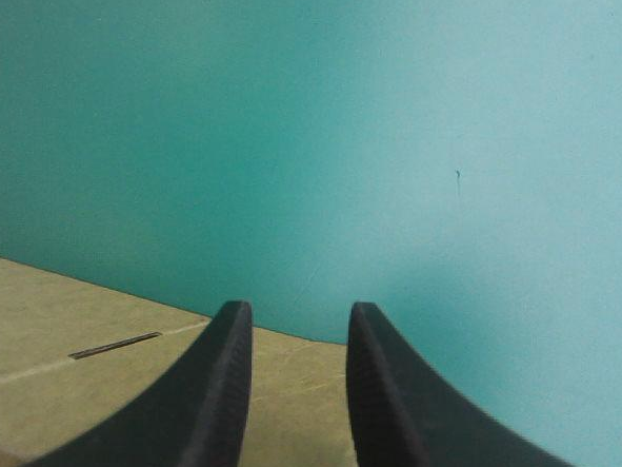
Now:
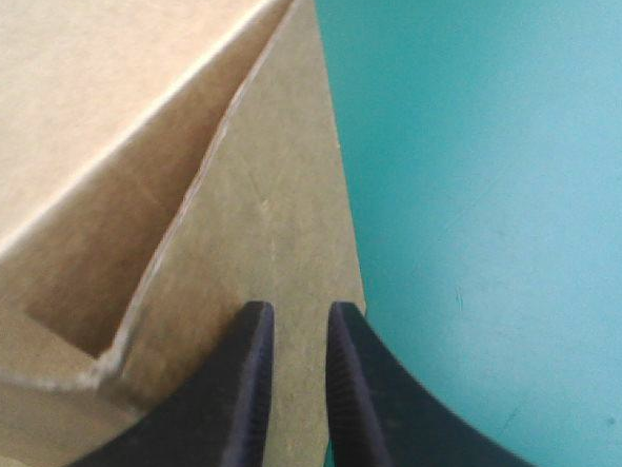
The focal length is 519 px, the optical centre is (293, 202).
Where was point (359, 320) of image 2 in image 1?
on the gripper
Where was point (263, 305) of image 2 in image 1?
on the gripper
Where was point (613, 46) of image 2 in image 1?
[400, 160]
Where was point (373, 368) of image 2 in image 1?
on the gripper
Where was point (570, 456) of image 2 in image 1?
out of view
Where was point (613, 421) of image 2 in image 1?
out of view
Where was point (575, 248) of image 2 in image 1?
hidden
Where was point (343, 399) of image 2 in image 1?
on the gripper
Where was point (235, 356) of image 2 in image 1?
on the gripper
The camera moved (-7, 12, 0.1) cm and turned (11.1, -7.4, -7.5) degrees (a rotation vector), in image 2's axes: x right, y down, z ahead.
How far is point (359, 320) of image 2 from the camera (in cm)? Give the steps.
Match in image 1: it moves with the camera, so can't triangulate
Depth by eye ≈ 10.7 cm
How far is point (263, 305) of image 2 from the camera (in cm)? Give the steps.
Match in image 1: it moves with the camera, so can't triangulate
Depth by eye ≈ 11.5 cm
